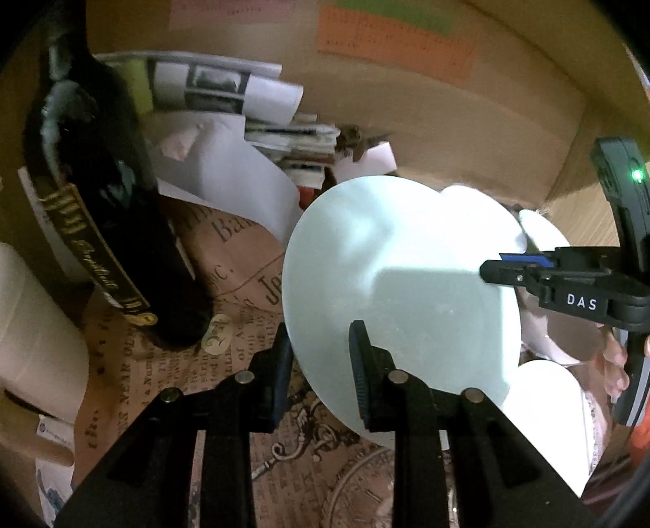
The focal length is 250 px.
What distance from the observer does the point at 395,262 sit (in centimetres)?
16.4

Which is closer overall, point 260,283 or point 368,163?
point 260,283

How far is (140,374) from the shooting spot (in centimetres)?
16.0

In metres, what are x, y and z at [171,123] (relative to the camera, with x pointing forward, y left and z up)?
(0.128, 0.103, 0.095)

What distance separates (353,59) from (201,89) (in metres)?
0.189

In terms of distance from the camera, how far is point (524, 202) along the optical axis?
399 mm

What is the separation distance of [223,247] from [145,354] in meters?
0.124

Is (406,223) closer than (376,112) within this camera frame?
Yes

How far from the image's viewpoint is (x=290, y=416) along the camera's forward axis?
153 mm

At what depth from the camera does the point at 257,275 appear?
7.64 inches

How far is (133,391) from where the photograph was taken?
0.148 m

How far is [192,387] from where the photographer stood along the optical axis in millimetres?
156

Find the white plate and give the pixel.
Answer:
(547, 414)

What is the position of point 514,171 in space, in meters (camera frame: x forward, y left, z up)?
(0.346, -0.349, 0.169)

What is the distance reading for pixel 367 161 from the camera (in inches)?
9.86

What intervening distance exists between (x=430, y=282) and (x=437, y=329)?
0.108ft

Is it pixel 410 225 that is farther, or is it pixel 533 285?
pixel 410 225

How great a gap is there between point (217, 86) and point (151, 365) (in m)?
0.225
